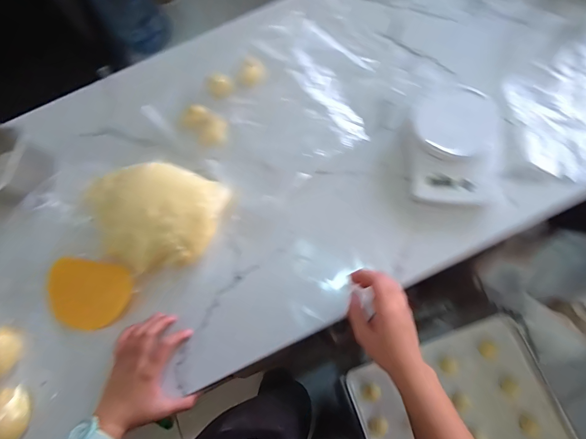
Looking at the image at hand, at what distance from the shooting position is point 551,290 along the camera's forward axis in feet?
2.584

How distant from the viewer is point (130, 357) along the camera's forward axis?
1.482 feet

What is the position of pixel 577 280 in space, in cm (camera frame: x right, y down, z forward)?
(66.0, 14.3, 77.0)

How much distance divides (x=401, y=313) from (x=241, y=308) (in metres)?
0.231

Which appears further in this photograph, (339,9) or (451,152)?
(339,9)

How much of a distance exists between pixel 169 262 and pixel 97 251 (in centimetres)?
11.4

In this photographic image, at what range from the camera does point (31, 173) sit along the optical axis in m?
0.555

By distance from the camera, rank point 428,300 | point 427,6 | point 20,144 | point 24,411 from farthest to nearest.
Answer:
point 428,300 → point 427,6 → point 20,144 → point 24,411

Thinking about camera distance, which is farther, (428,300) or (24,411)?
(428,300)

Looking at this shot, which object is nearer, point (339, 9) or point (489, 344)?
point (339, 9)

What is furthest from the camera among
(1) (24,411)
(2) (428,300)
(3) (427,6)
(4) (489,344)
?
(2) (428,300)

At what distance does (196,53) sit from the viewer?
0.590 metres

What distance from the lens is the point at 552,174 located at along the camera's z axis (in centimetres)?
48.6

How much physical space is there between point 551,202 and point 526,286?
1.350 feet

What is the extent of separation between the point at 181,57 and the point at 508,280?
0.838m

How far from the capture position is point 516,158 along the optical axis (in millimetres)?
491

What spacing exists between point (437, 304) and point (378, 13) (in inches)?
32.67

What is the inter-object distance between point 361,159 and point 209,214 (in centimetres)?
25.0

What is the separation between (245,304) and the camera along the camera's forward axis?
19.68 inches

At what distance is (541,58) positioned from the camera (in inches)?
21.73

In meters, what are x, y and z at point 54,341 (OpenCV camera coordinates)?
(-0.347, 0.178, 0.493)

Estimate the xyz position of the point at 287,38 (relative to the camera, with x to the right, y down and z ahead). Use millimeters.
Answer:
(-10, -326, 604)

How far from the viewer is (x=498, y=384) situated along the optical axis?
0.697 metres
